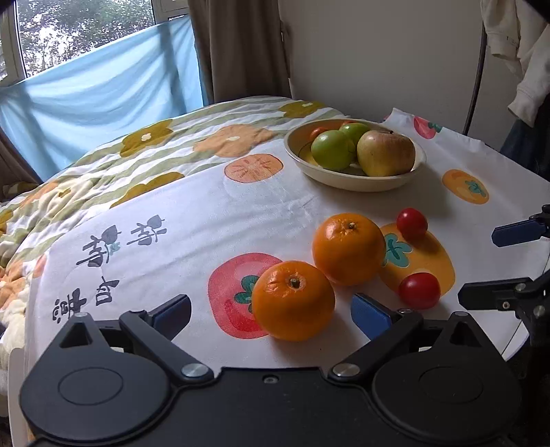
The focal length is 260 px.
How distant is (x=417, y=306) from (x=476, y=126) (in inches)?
32.86

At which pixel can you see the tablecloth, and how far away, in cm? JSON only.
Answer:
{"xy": [192, 220], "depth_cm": 29.0}

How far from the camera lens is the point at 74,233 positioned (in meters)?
0.30

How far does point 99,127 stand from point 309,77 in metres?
1.27

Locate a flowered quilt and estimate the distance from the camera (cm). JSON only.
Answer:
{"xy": [155, 137], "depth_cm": 100.4}

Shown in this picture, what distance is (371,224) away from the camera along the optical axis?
19.5 cm

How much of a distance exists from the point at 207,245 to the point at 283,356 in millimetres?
139

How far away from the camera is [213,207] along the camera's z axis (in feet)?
1.00

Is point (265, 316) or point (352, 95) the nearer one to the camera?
point (265, 316)

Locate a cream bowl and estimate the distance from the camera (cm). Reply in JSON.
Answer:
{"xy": [357, 180], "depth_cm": 26.2}

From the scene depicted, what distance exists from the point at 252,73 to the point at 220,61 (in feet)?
0.74

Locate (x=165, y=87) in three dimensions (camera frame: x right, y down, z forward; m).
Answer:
(-0.646, -0.924, 1.277)

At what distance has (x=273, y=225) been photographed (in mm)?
271

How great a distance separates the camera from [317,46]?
41.00 inches

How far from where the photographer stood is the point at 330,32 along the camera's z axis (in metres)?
0.92

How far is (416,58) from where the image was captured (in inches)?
25.89

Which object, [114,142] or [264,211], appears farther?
[114,142]

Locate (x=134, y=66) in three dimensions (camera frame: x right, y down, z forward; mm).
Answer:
(-797, -1006, 1088)

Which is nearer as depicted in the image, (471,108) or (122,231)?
(122,231)

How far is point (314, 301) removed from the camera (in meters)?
0.16
